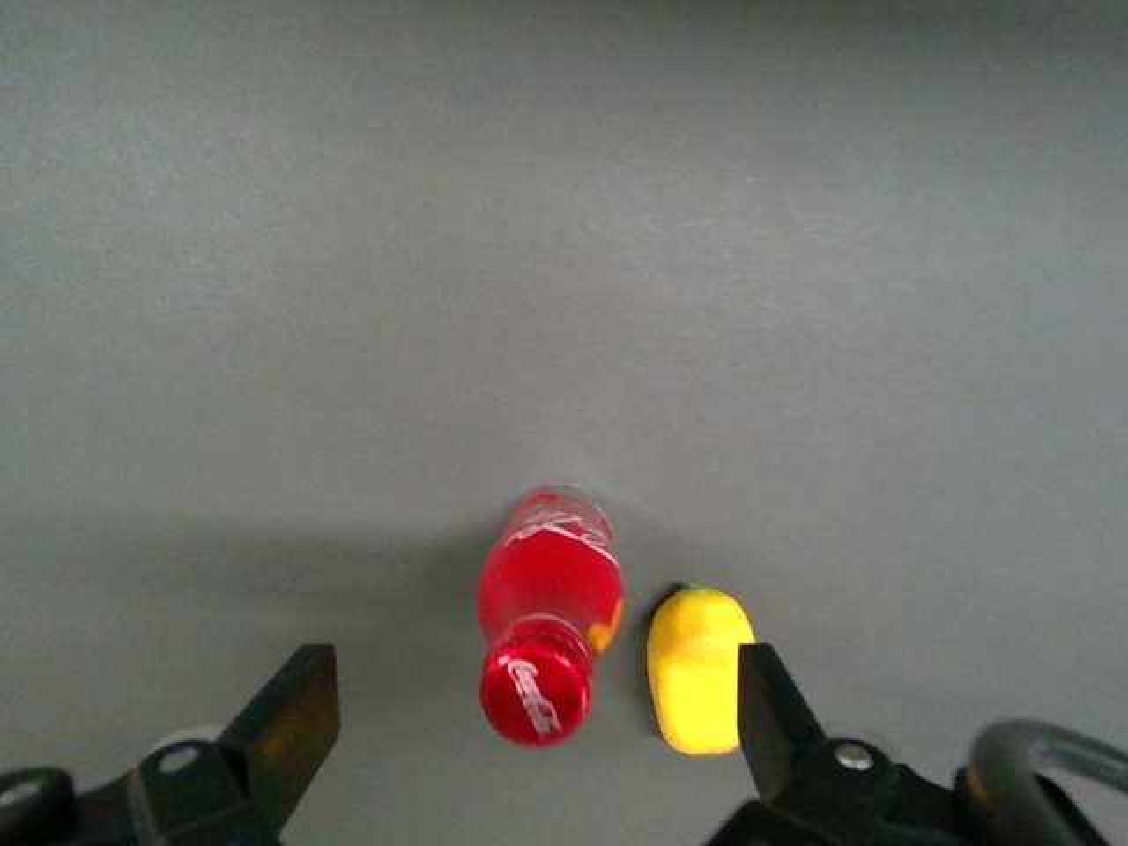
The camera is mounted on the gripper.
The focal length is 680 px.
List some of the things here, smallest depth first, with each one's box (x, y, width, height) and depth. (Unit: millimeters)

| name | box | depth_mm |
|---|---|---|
| red bottle | [478, 486, 146, 260] | 196 |
| yellow toy mango | [647, 585, 109, 171] | 308 |

